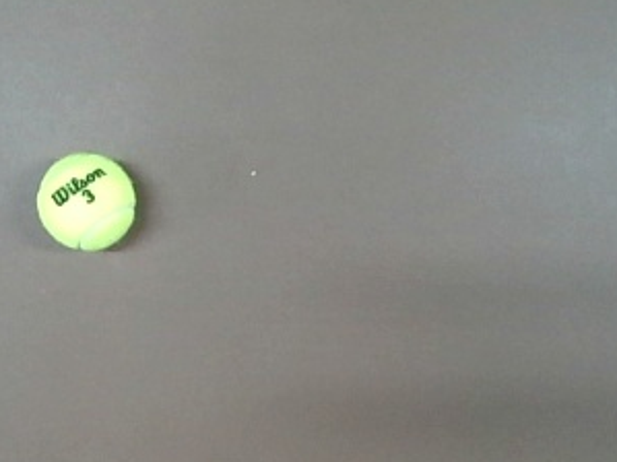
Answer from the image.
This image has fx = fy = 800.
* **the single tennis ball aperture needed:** 2.7 inches
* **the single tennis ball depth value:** 21.5 inches
